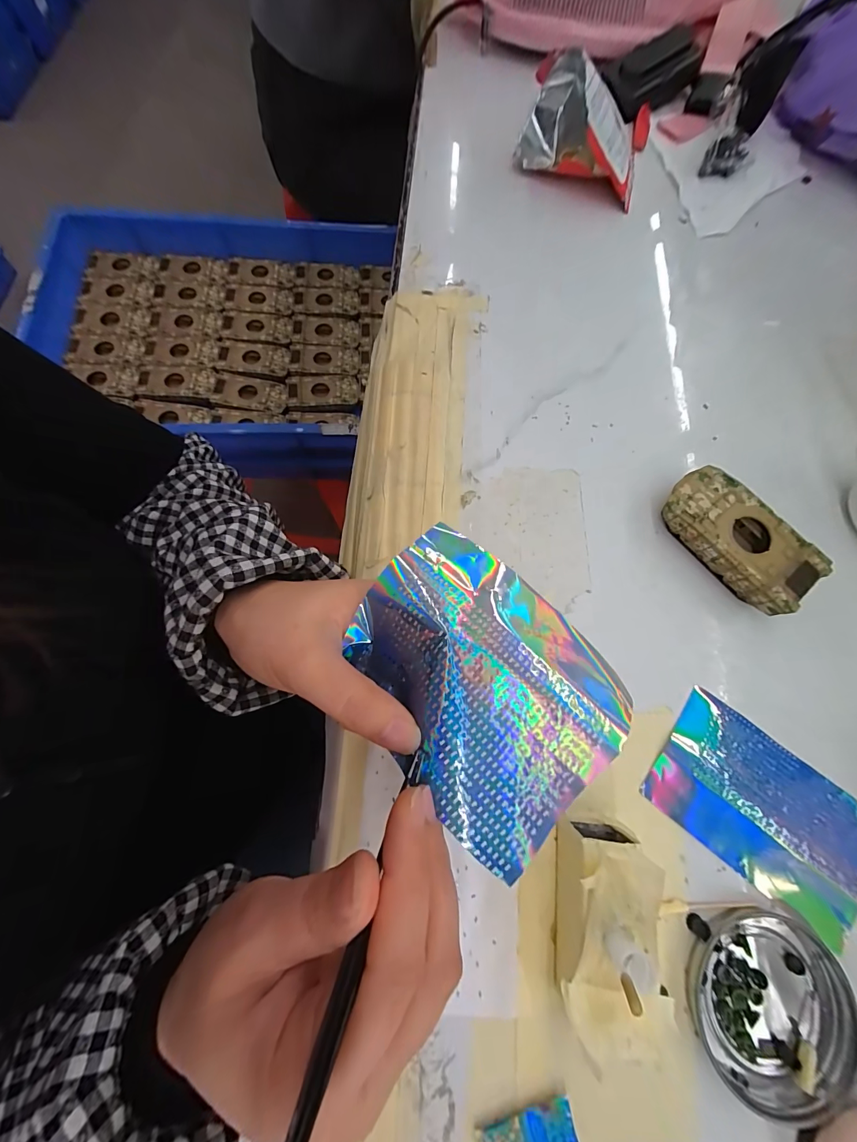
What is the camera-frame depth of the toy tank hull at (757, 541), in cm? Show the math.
Edge pixels: (673, 485), (804, 597)
Real size across the view ≈ 11.3 cm
Size in the image = sqrt((804 - 673)^2 + (597 - 485)^2) = 172 px
Focal length ≈ 370 px
Depth = focal length * real size / size in the image = 370 * 11.3 / 172 = 24.3 cm
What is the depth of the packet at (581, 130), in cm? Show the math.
Edge pixels: (579, 48), (541, 173)
Real size across the view ≈ 11.4 cm
Size in the image = sqrt((579 - 541)^2 + (173 - 48)^2) = 131 px
Depth = focal length * real size / size in the image = 370 * 11.4 / 131 = 32.2 cm
